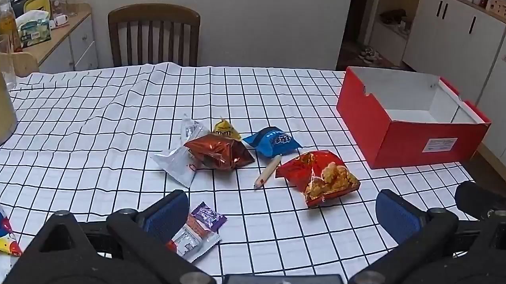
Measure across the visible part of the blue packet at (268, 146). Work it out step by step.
Physical span: about 5.4 cm
Endpoints: (262, 155), (281, 130)
Apparent span = sqrt((281 - 262)^2 + (155 - 130)^2) = 31 px
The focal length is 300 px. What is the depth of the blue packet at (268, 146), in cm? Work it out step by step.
Depth = focal length * physical span / apparent span = 300 * 5.4 / 31 = 52.3 cm
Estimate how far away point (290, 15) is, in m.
1.389
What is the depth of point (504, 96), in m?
1.644
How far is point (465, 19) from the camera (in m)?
1.904
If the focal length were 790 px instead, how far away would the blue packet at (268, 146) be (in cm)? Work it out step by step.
Depth = focal length * physical span / apparent span = 790 * 5.4 / 31 = 137.6 cm
